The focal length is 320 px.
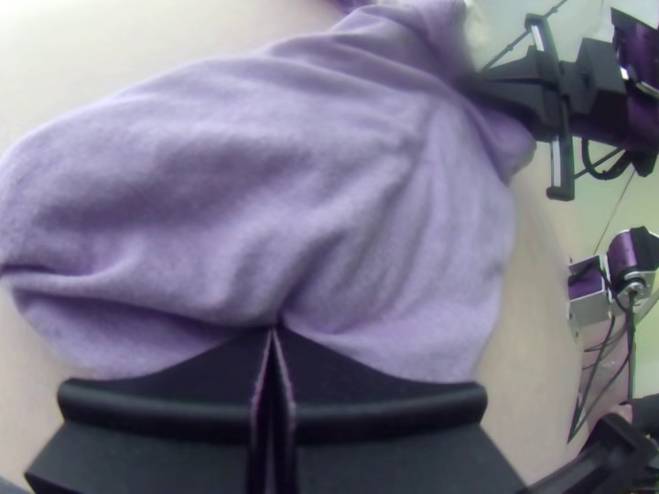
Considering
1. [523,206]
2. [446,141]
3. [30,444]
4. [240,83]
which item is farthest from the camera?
[523,206]

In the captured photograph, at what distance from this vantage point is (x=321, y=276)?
10.1 centimetres

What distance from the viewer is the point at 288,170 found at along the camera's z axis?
105 millimetres

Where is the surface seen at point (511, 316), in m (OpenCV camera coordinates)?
(0.121, 0.043, 0.179)

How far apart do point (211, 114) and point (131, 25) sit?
0.247ft

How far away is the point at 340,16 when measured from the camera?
17.9 centimetres

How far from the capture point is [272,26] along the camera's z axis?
0.459 ft

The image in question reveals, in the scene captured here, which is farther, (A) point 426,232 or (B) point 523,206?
(B) point 523,206

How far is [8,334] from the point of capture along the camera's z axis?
0.172ft

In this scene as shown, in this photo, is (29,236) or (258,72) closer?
(29,236)

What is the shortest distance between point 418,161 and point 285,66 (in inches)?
2.98

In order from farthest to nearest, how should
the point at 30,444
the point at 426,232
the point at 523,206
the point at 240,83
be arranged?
1. the point at 523,206
2. the point at 426,232
3. the point at 240,83
4. the point at 30,444

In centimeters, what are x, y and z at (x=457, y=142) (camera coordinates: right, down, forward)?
(8.0, -6.2, 17.4)

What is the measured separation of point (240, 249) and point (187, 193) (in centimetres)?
2.4

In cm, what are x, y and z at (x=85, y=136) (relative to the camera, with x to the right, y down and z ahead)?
(-7.3, -3.6, 7.2)

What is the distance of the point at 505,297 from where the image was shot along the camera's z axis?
7.06 inches

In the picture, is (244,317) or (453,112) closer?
(244,317)

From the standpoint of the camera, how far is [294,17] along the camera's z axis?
152 mm

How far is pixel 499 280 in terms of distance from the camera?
0.16 meters

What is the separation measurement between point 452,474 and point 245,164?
0.316 ft

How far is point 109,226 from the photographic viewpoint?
7.5 cm

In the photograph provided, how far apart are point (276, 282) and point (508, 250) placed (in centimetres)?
15.3

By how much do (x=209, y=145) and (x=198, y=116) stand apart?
0.048 ft
